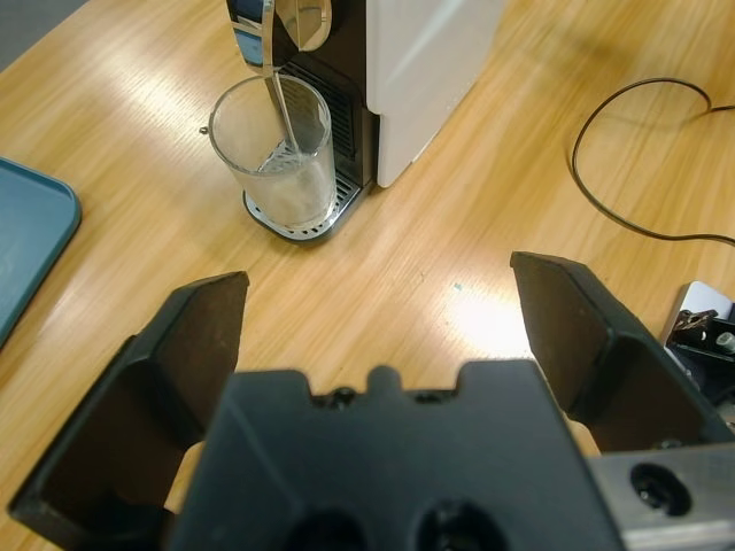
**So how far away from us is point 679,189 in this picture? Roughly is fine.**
approx. 13 inches

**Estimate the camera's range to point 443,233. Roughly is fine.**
approx. 12 inches

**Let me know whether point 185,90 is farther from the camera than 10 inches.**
yes

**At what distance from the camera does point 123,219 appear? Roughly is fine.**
approx. 12 inches

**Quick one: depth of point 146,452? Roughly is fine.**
approx. 3 inches

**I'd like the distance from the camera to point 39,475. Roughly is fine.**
approx. 2 inches

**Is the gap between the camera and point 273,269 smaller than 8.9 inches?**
no

